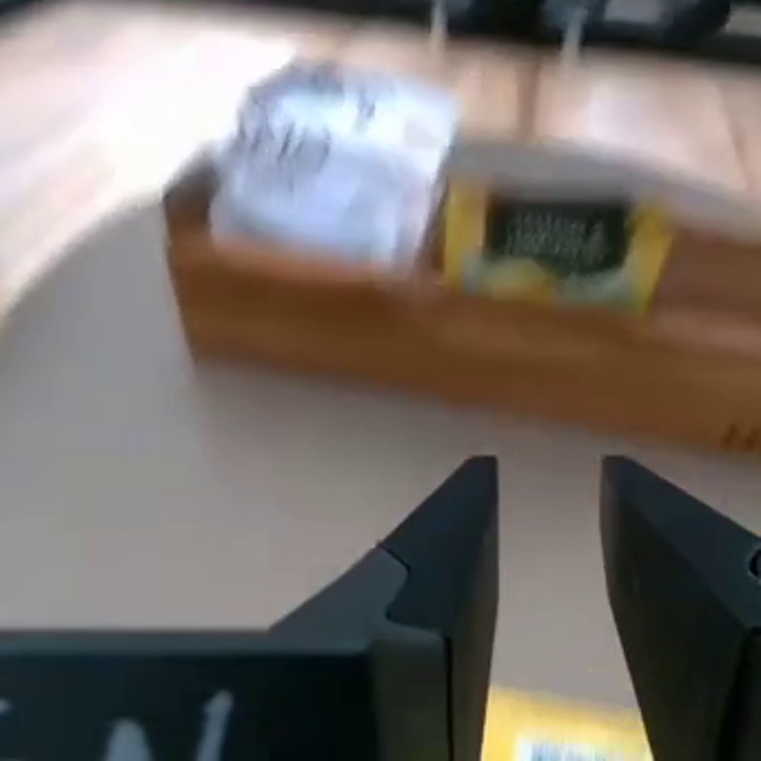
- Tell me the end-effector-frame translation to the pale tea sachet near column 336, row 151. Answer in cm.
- The gripper should go 6 centimeters to the left, 4 centimeters up and 14 centimeters forward.
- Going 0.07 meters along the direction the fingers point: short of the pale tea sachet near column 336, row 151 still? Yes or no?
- Yes
